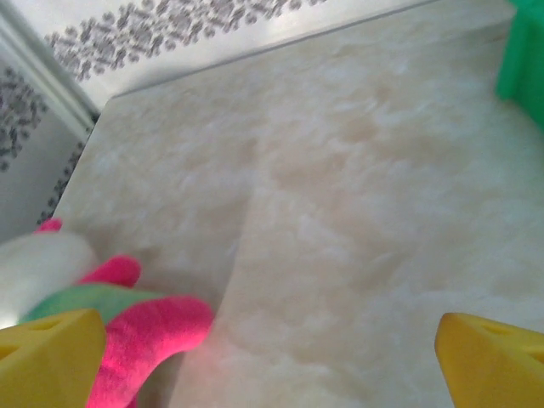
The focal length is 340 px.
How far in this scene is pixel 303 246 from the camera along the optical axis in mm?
260

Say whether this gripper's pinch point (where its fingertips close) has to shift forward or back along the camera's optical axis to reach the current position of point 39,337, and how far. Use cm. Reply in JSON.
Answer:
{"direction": "back", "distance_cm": 2.1}

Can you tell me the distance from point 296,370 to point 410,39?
370mm

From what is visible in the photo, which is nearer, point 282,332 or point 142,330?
point 142,330

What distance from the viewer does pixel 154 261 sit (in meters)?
0.297

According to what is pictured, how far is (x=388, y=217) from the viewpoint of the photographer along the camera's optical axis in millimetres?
253

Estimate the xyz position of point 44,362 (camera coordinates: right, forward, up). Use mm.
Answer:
(-48, 71, -34)

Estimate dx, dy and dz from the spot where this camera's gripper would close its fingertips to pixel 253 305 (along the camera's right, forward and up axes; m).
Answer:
(-0.010, 0.149, -0.038)

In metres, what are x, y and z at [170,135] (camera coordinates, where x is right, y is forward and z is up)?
(-0.117, 0.409, 0.087)

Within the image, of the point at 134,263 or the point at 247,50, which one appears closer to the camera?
the point at 134,263

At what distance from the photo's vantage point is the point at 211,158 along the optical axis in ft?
1.177

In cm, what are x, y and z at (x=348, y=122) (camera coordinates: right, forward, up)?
(8.0, 32.8, 8.2)

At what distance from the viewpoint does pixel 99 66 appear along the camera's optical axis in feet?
1.611

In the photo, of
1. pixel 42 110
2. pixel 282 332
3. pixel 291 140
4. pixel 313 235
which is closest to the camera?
pixel 282 332

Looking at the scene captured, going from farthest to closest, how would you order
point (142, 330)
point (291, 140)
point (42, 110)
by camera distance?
point (42, 110) > point (291, 140) > point (142, 330)

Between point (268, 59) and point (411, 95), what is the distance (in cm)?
20.6

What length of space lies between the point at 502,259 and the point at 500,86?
16.2 cm

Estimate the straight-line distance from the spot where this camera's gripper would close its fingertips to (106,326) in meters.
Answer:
0.125

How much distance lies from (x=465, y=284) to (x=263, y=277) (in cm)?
13.5

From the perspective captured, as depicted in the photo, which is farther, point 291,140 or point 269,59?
point 269,59

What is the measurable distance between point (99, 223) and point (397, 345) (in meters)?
0.302

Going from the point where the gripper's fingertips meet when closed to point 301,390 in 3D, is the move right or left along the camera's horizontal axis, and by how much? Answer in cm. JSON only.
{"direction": "right", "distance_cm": 2.0}

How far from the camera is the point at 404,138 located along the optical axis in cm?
29.5

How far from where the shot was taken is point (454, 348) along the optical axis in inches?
3.39

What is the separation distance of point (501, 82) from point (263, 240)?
24.0 centimetres

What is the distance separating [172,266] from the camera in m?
0.287

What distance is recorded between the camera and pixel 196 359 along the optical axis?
232 mm
